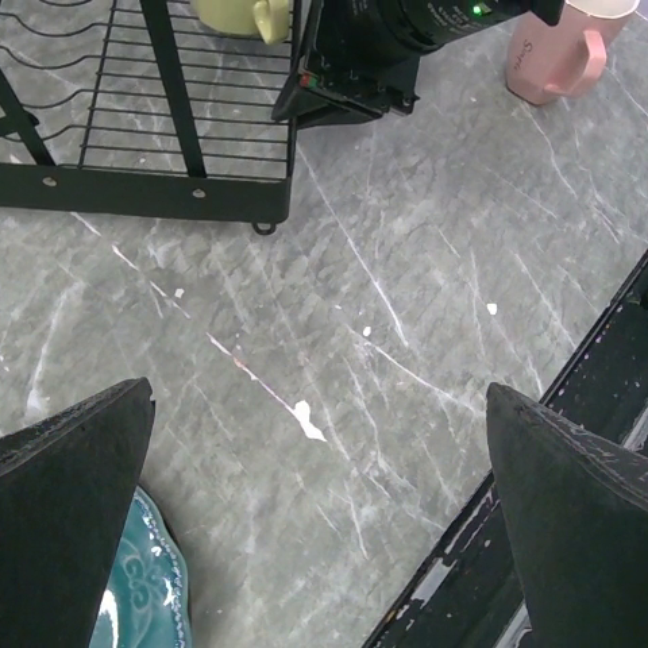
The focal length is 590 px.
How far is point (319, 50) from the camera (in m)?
0.337
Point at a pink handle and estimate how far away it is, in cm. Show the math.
Pixel: (586, 80)
Endpoints: (563, 94), (602, 38)
Size in the image = √((602 - 563)² + (94 - 38)²) = 68 px
Real size ≈ 5.5 cm
Depth = focal length · real size / size in the image = 590 · 5.5 / 68 = 47.7 cm
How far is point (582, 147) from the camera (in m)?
0.554
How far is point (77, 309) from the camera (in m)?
0.413
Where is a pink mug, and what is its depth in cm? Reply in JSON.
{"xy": [558, 54], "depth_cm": 49.5}
